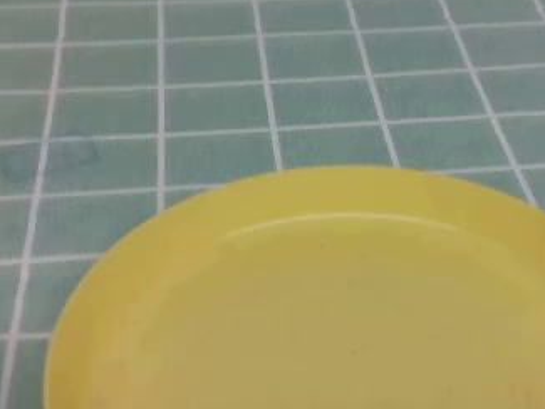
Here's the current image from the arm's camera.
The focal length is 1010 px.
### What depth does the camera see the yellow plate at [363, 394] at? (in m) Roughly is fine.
0.31 metres

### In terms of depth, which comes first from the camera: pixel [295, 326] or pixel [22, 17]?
pixel [295, 326]

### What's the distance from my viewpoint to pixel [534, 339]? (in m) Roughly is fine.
0.33 metres

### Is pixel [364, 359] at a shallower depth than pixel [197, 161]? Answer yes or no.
yes

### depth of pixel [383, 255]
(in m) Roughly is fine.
0.36 metres

